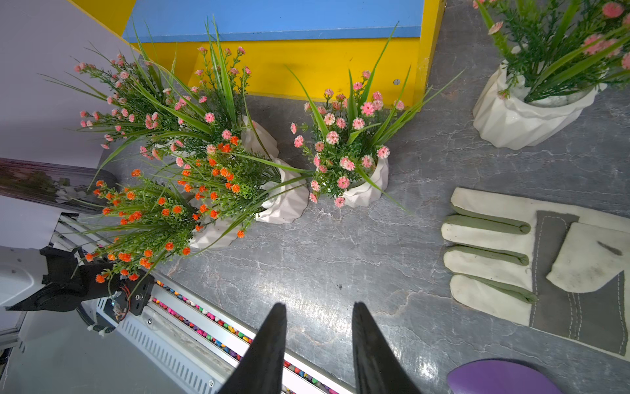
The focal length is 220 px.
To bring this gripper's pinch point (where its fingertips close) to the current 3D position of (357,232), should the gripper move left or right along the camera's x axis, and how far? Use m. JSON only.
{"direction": "right", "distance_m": 0.059}

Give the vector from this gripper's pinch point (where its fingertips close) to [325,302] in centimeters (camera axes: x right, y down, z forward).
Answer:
(1.3, 10.0, 22.7)

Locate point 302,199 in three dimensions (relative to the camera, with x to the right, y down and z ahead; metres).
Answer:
(-0.022, 0.011, 0.340)

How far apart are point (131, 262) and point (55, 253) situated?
26.0 cm

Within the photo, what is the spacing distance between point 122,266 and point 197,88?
21.1 centimetres

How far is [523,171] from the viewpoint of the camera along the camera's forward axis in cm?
27.3

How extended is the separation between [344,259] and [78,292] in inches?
18.01

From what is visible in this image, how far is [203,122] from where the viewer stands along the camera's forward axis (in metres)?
0.29

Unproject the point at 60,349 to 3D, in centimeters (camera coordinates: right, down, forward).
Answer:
(-57.1, 32.8, 49.3)

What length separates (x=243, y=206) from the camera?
0.852 feet

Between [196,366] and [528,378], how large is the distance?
1.498 feet

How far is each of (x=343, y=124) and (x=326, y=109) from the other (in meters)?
0.03

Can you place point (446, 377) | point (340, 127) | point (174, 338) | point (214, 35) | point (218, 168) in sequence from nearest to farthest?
point (340, 127)
point (218, 168)
point (446, 377)
point (214, 35)
point (174, 338)

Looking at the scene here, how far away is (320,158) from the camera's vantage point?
20.3 centimetres

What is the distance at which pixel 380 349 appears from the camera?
2.71 inches

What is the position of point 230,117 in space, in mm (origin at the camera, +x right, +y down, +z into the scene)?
(-120, -97, 309)

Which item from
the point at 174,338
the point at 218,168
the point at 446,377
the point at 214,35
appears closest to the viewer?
the point at 218,168

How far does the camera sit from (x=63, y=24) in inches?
19.77

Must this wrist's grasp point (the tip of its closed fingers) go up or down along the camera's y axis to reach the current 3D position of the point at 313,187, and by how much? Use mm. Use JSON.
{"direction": "up", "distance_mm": 54}

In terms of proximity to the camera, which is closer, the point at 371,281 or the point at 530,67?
the point at 530,67

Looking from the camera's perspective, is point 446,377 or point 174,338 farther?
point 174,338

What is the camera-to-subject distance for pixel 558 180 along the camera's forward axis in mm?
260

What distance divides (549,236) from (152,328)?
2.051 ft

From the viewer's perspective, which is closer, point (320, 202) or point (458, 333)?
point (458, 333)

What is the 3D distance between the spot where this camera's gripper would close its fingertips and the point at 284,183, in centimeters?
18.2

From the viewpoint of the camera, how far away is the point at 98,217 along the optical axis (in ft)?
1.76

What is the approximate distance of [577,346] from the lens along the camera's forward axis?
22.9 cm
